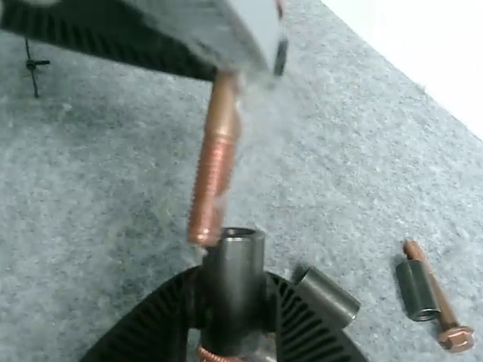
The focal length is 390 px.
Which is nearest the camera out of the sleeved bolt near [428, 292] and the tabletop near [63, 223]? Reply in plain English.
That's the tabletop.
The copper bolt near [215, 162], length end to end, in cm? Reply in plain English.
around 4.4 cm
